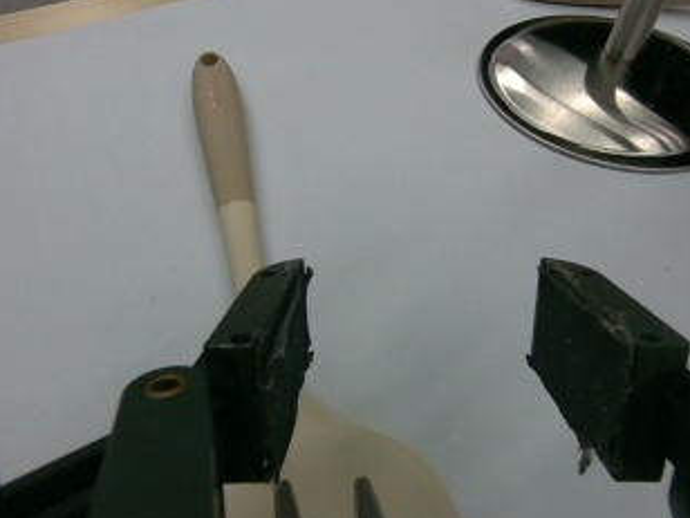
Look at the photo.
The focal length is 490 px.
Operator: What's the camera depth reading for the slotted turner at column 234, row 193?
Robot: Approx. 7.9 inches
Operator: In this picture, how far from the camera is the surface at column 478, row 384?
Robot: Approx. 6.1 inches
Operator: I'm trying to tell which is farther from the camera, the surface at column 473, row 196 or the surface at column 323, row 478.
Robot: The surface at column 473, row 196
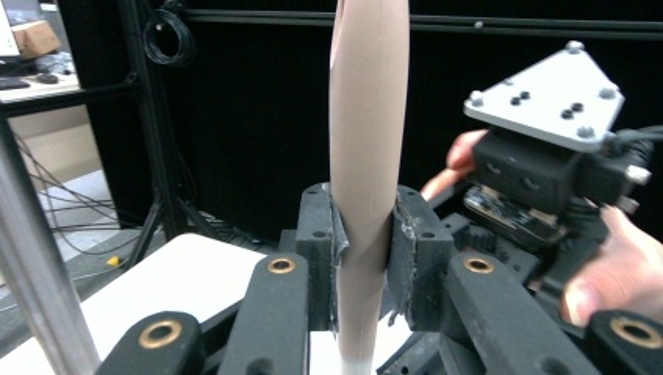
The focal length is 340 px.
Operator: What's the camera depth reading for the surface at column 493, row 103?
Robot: Approx. 6.4 inches
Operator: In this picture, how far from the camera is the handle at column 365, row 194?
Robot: Approx. 3.6 inches
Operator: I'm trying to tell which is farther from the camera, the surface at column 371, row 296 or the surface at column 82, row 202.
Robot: The surface at column 82, row 202
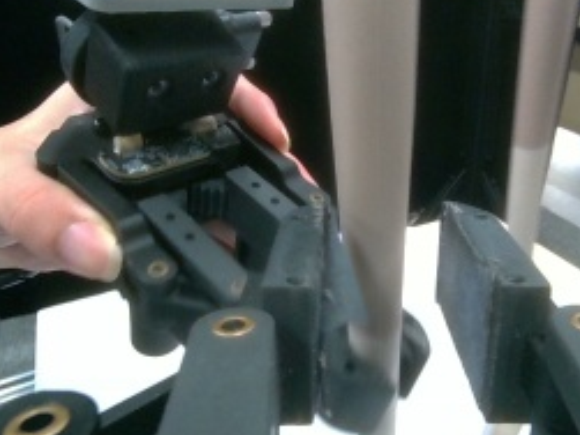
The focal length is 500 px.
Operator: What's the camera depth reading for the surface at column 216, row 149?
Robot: Approx. 7.0 inches
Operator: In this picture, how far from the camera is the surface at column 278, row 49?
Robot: Approx. 39.0 inches
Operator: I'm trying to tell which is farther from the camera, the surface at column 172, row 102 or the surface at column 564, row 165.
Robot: The surface at column 564, row 165
